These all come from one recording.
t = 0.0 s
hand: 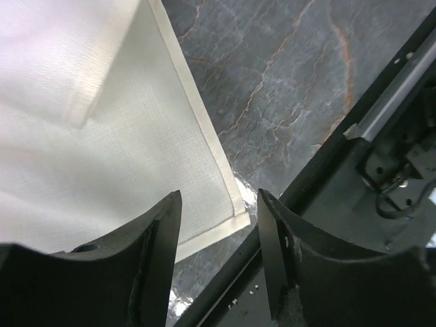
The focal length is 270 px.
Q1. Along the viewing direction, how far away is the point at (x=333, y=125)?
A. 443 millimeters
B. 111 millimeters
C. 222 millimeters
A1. C

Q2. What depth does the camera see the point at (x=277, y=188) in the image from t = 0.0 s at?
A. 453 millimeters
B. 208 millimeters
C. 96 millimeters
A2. B

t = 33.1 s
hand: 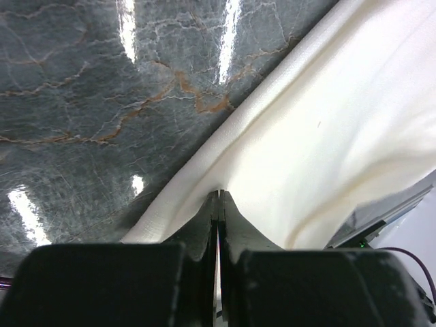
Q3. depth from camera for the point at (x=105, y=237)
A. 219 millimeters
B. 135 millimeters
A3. B

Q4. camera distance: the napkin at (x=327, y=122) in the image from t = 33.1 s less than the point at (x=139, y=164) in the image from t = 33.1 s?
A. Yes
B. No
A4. B

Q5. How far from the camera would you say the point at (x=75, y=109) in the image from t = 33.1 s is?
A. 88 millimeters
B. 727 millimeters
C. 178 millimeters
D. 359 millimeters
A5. A

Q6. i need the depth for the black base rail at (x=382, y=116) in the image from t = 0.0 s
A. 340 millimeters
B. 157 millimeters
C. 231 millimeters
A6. C

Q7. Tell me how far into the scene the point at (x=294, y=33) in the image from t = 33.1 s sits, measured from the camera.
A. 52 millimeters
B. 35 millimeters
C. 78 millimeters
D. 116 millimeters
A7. D

